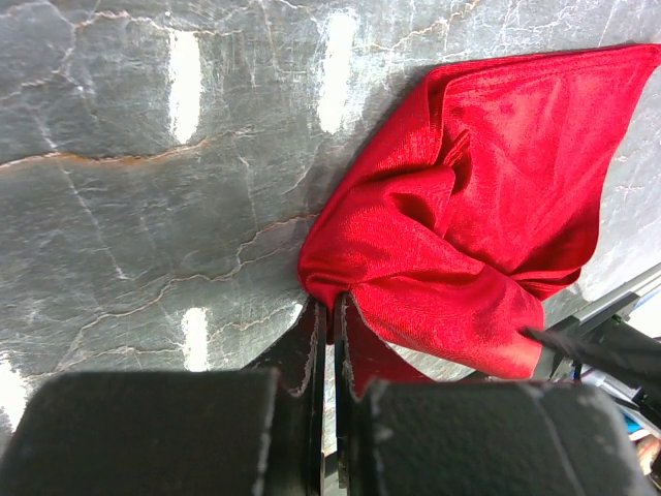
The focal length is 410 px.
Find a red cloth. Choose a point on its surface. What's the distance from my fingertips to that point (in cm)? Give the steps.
Where the fingertips would meet: at (331, 300), depth ≈ 14.9 cm
Red cloth: at (462, 219), depth ≈ 18.9 cm
Ahead = object depth - fingertip depth = 18.9 - 14.9 = 4.0 cm
Right of the fingertips ≈ 6.0 cm
Down from the fingertips ≈ -3.3 cm
Total distance = sqrt(ahead^2 + right^2 + down^2) = sqrt(4.0^2 + 6.0^2 + (-3.3)^2) = 7.9 cm
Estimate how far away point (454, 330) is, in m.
0.189
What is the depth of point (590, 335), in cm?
46.4
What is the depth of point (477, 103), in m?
0.156
